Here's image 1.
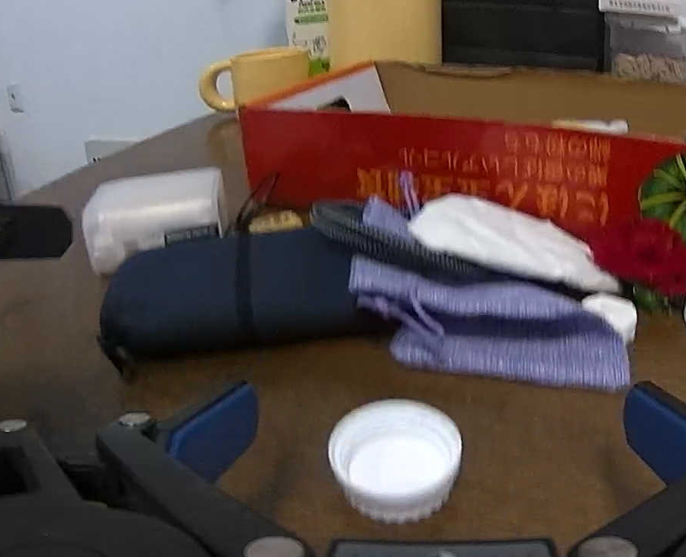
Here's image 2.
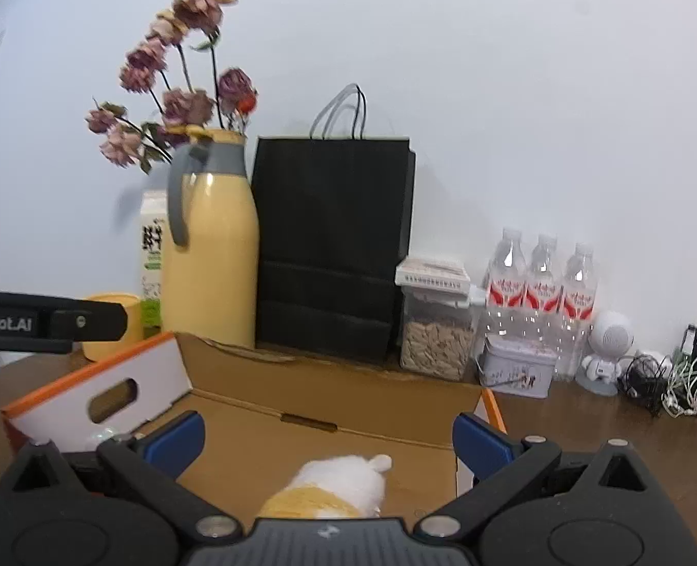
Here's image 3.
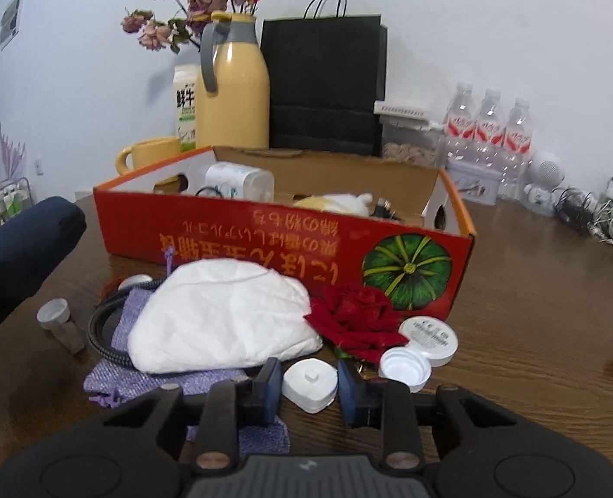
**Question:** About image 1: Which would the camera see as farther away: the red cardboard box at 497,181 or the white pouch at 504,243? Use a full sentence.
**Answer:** Between the red cardboard box at 497,181 and the white pouch at 504,243, the one lying at greater depth is the red cardboard box.

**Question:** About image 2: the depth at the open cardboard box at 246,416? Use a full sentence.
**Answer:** Along the camera's viewing axis, the open cardboard box at 246,416 is 14.1 inches out.

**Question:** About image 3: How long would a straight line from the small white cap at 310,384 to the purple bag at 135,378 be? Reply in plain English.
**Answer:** Straight-line distance, the small white cap at 310,384 to the purple bag at 135,378: 3.6 inches.

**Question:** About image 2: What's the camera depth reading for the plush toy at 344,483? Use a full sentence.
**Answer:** In camera coordinates, the plush toy at 344,483 has a depth of 8.0 inches.

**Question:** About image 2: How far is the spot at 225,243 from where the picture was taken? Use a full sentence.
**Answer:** The depth of the spot at 225,243 is 18.2 inches.

